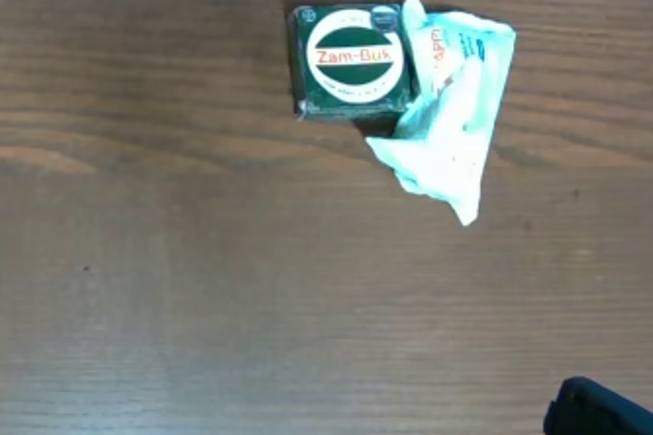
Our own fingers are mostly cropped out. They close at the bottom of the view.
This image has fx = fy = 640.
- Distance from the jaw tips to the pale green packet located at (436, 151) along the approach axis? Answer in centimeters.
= 25.0
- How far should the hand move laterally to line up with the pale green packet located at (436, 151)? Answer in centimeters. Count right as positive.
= 11.0
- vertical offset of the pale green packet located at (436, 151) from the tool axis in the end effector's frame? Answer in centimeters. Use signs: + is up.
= -6.1
